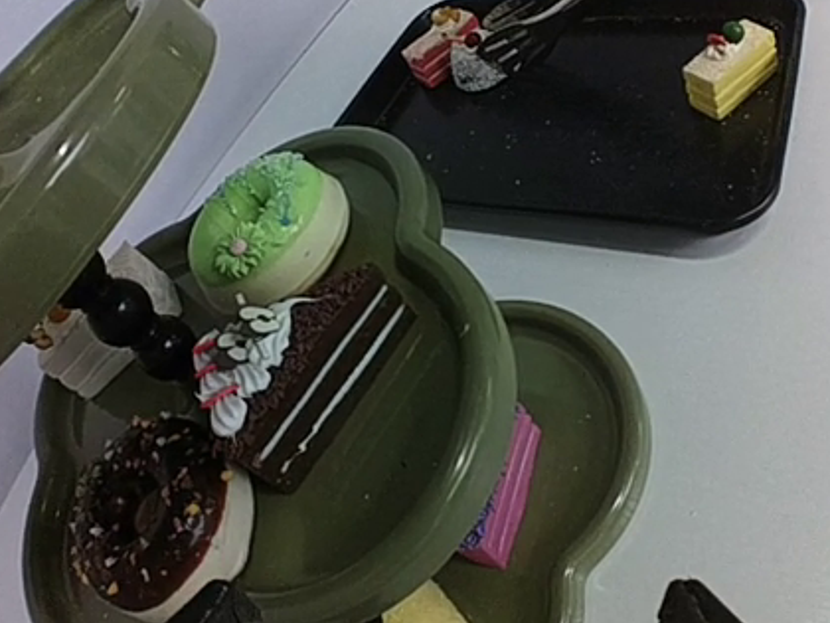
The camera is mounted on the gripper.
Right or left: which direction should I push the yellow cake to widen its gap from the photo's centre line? right
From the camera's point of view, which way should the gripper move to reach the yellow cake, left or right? right
